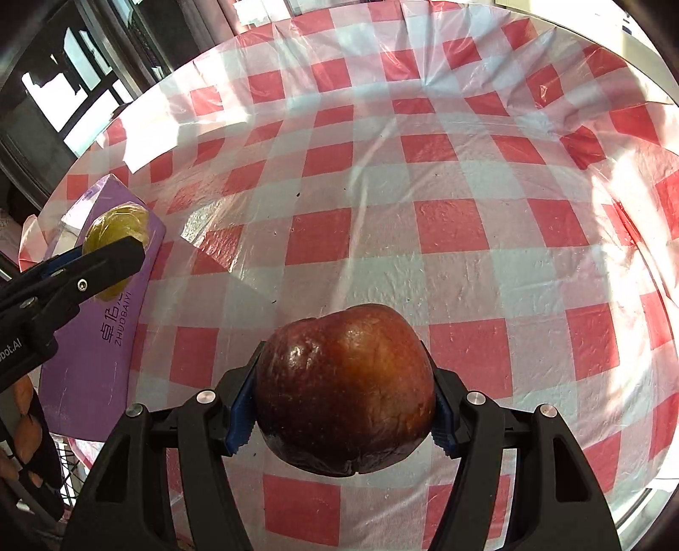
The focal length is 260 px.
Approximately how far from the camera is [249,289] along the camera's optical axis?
0.217 m

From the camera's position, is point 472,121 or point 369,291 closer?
point 369,291

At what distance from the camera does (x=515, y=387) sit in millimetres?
134

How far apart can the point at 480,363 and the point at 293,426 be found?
133 mm

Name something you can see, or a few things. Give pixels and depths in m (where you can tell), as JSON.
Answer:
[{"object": "purple box", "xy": [101, 335]}, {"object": "dark red apple", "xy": [346, 388], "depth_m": 0.066}]

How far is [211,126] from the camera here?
14.46 inches

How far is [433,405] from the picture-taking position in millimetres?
76

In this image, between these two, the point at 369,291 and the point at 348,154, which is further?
the point at 348,154

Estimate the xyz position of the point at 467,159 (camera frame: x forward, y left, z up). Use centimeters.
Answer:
(22.9, -13.3, 12.8)

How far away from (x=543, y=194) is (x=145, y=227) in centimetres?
32.6

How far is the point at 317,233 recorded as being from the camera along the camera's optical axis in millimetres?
226

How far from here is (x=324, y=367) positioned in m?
0.069

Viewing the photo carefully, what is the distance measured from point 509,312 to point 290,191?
0.233 metres

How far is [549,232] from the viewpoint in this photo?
173mm

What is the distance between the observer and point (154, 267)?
27.2cm

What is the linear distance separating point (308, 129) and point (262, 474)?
1.280 ft

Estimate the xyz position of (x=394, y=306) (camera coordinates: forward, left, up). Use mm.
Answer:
(181, -37, -17)

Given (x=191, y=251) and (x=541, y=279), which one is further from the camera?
(x=191, y=251)
